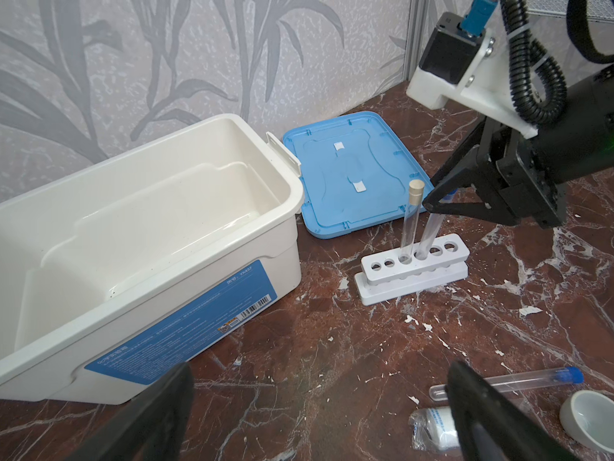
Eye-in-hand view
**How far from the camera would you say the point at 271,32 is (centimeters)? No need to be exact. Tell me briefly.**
Around 53 cm.

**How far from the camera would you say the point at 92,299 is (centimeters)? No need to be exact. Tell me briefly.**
Around 40 cm.

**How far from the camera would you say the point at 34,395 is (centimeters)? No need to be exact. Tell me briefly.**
Around 24 cm.

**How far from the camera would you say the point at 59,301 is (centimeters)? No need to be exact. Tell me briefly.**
Around 34 cm.

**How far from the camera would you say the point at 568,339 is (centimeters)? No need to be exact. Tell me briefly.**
Around 29 cm.

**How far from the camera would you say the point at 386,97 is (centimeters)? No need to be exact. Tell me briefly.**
Around 71 cm.

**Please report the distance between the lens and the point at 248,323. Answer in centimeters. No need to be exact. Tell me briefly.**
Maybe 37 cm.

